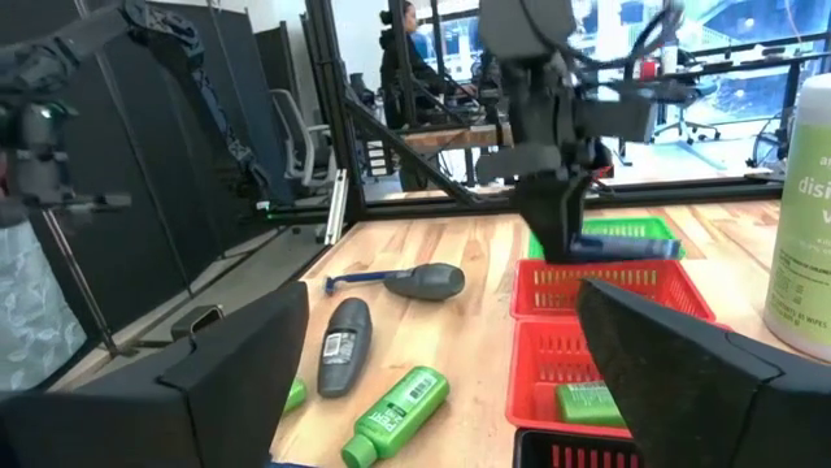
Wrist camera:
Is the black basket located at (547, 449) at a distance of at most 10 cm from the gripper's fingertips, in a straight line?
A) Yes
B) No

B

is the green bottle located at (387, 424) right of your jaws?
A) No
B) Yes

A

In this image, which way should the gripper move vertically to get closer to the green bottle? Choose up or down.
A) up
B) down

B

